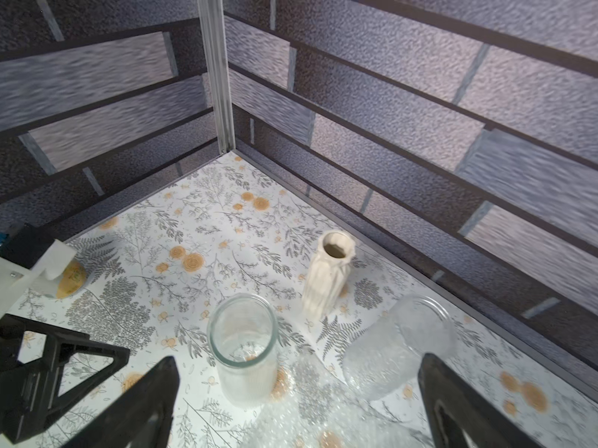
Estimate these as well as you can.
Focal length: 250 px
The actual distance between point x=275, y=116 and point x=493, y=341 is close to 24.5 in.
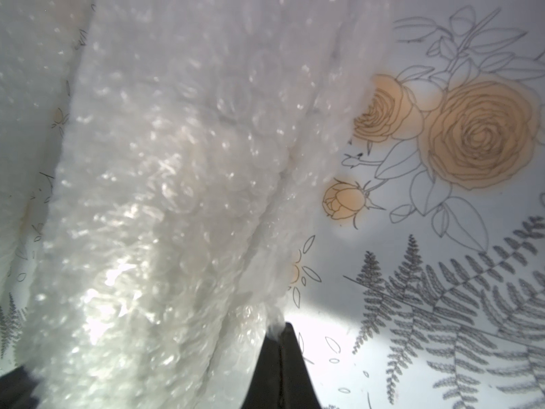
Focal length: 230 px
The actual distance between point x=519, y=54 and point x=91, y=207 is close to 5.9 in.
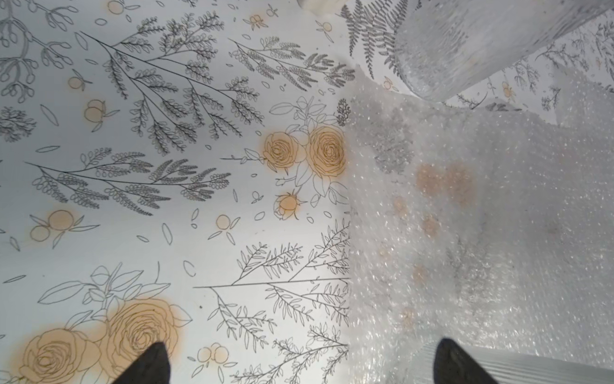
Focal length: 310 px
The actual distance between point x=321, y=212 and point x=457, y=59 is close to 6.3 in.
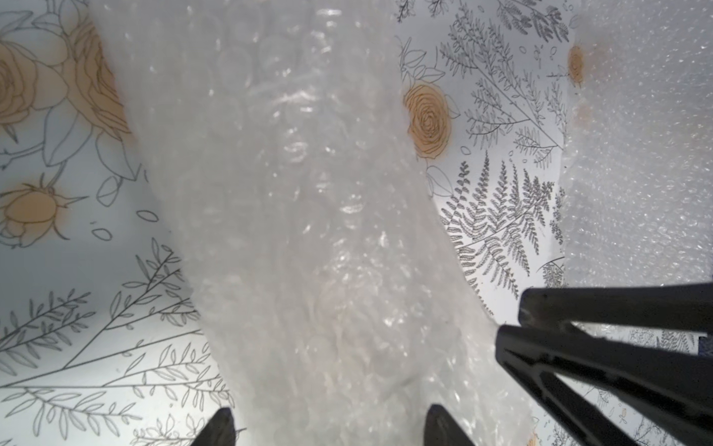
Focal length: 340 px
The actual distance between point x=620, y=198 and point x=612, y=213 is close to 0.7 in.
